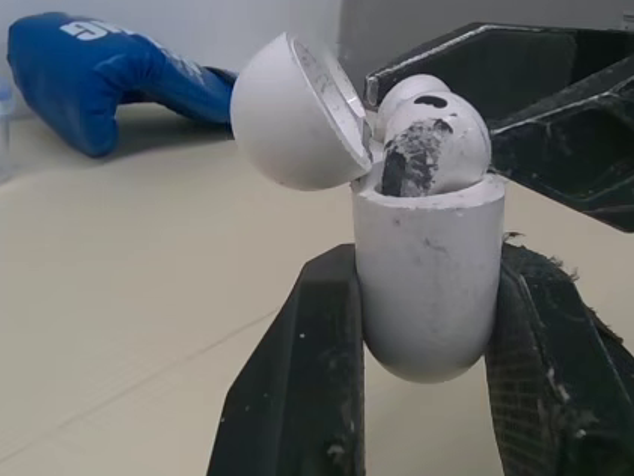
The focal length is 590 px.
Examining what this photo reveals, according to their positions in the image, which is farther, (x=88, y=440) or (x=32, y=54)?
(x=32, y=54)

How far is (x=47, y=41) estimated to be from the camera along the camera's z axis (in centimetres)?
54.6

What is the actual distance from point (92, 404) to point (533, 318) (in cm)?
26.2

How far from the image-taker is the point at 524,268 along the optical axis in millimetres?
76

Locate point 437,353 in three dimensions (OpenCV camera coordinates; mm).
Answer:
(16, 15, 77)

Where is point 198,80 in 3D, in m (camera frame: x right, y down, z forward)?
(-0.122, -0.163, 0.617)

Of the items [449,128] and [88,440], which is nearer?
[449,128]

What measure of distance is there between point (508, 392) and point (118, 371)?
0.270 meters

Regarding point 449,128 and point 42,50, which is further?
point 42,50

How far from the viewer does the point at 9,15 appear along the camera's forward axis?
0.598 meters

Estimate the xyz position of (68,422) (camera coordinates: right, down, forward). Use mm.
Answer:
(-110, 82, 276)

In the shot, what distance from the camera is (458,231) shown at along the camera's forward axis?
7.1 cm

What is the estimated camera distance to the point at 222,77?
2.224 feet

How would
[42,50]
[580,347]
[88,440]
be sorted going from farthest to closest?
[42,50]
[88,440]
[580,347]

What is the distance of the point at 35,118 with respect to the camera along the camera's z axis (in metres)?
0.645

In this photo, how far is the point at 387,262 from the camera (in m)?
0.075

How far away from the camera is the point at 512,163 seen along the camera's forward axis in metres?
0.084

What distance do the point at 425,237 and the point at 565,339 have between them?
20 mm

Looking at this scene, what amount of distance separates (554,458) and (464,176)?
0.034m

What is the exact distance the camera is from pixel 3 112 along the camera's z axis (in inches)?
19.39

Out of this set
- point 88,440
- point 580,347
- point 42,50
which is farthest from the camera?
point 42,50

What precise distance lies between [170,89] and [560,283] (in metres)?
0.564
